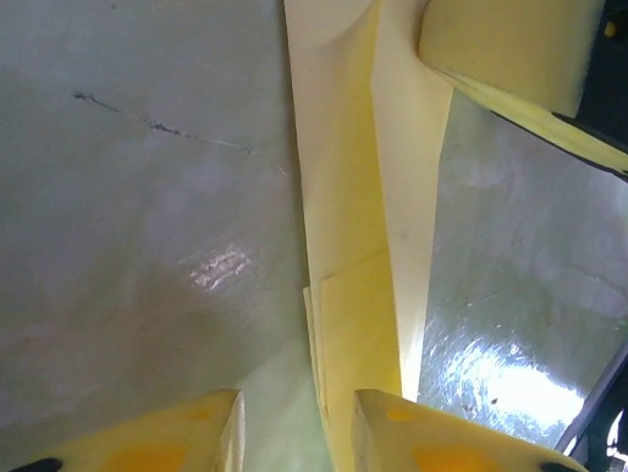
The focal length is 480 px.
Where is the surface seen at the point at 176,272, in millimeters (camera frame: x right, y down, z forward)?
(-25, 7, 87)

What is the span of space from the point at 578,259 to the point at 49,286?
222 millimetres

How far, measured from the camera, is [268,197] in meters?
0.098

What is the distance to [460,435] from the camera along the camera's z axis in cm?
7.3

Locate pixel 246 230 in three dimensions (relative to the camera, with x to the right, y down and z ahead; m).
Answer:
(-0.014, -0.001, 0.096)

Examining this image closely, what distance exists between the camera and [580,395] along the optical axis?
0.267 metres

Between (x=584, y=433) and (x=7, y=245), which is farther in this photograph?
(x=584, y=433)

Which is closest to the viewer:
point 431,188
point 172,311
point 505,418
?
point 172,311

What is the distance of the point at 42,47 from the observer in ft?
0.215

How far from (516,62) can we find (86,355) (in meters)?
0.100

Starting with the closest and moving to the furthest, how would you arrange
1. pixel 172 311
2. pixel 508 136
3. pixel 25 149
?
1. pixel 25 149
2. pixel 172 311
3. pixel 508 136

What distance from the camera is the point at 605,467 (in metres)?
0.297

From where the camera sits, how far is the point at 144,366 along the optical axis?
86mm

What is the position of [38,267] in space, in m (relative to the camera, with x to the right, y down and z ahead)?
(-0.042, 0.005, 0.071)

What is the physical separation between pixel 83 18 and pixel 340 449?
0.112 m

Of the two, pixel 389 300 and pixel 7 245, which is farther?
pixel 389 300

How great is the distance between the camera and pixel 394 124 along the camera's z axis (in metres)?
0.120

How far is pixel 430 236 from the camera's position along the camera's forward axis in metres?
0.140

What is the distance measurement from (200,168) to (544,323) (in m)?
0.180

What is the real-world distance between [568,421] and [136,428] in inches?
10.16

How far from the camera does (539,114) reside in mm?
108

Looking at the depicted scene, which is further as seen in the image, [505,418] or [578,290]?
[578,290]

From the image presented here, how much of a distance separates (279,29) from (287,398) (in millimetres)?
80
